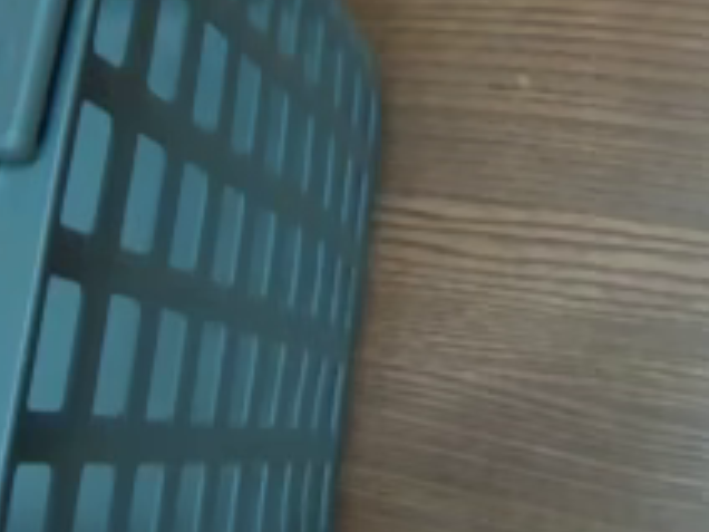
Input: How far does the surface at column 225, row 239 lie from the point of view of this shot?
Output: Close to 32.3 centimetres.
Input: How far does the surface at column 376, row 369 lie from the point of view of this shot?
Output: Close to 45.9 centimetres.
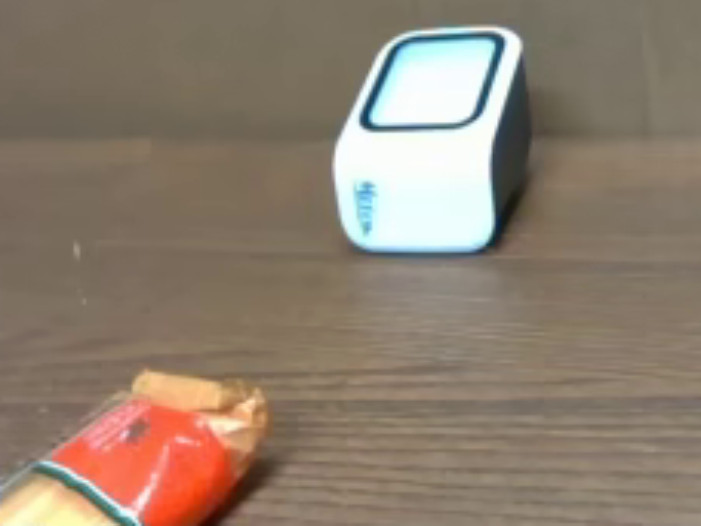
Input: How far does the surface at column 484, row 44 lie from the point of view of this shot?
Output: Close to 56.7 centimetres.
Input: How far does the surface at column 78, row 512 lie from the point of view of this shot?
Output: Close to 36.3 centimetres.
